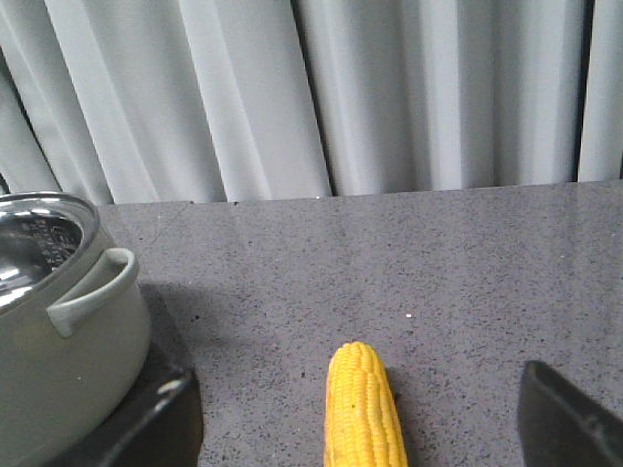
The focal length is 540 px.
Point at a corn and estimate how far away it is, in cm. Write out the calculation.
Position in the image: (365, 443)
Opposite edges: (325, 436), (403, 435)
Apparent size = sqrt((403 - 325)^2 + (436 - 435)^2) = 78 px
Physical size ≈ 4.7 cm
Depth = focal length * physical size / apparent size = 540 * 4.7 / 78 = 32.5 cm
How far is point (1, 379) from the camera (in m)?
0.334
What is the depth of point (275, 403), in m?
0.413
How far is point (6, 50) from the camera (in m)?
0.725
